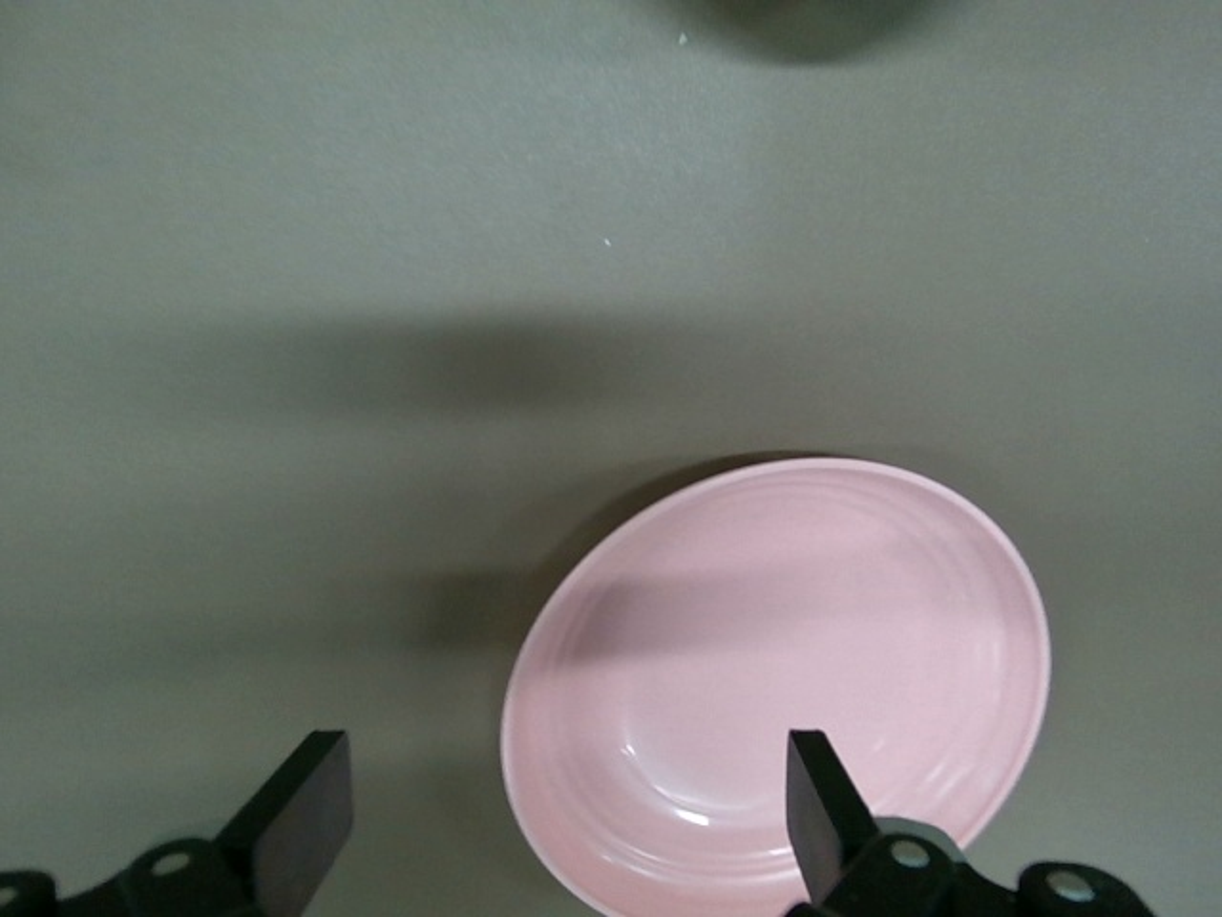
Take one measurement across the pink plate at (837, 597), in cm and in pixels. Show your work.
True span ≈ 19.2 cm
Opposite edges: (508, 786), (1033, 586)
Span in the image = √((1033 − 508)² + (786 − 586)²) = 562 px
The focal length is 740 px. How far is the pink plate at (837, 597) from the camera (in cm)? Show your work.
Distance from the camera = focal length × true span ÷ span in the image = 740 × 19.2 ÷ 562 = 25.3 cm
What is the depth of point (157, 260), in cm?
21.3
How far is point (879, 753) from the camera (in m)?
0.289
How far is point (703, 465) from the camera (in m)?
0.253
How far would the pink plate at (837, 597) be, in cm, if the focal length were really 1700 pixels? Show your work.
Distance from the camera = focal length × true span ÷ span in the image = 1700 × 19.2 ÷ 562 = 58.1 cm
